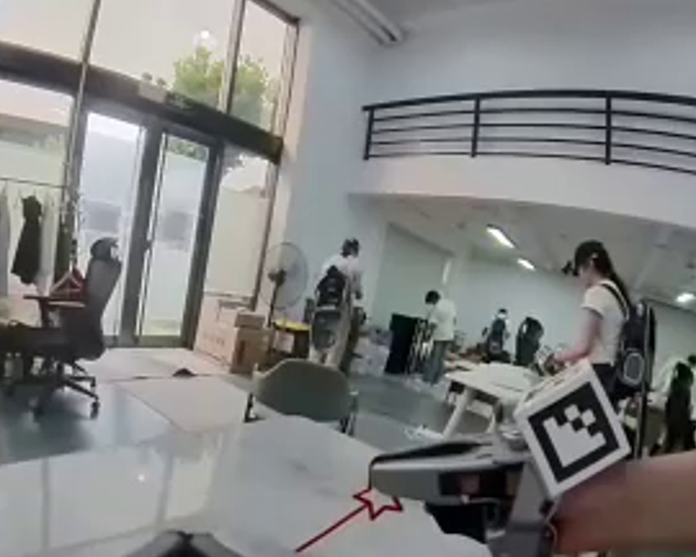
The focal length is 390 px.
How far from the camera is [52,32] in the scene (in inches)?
102.16

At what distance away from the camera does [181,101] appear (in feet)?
12.439

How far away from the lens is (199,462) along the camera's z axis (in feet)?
1.992

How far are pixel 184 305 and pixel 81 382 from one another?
1.909 meters

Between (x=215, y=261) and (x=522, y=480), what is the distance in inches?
176.37

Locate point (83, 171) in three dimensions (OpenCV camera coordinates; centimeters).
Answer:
(-230.8, -110.4, 303.2)

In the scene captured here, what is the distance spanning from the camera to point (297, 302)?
193.74 inches

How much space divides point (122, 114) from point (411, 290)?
4755 mm

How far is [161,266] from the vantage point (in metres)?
3.839

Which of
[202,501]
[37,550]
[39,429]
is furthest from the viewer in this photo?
[39,429]

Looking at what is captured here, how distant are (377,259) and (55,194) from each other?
4818mm

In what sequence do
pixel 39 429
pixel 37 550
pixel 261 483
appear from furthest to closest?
pixel 39 429, pixel 261 483, pixel 37 550

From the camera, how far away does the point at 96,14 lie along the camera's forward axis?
291.9 centimetres

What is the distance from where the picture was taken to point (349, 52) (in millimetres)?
5551

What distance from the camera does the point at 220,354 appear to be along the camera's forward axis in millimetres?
3912

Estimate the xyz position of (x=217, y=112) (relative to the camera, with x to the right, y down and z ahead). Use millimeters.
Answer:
(-1330, -1922, 4198)

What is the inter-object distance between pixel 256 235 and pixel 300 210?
0.638 m

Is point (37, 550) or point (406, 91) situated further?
point (406, 91)

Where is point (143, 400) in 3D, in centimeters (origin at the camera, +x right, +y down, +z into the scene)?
(-141.9, 87.1, 242.4)

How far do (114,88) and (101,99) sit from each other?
0.178 m

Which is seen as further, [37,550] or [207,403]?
[207,403]

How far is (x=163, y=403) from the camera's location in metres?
2.479
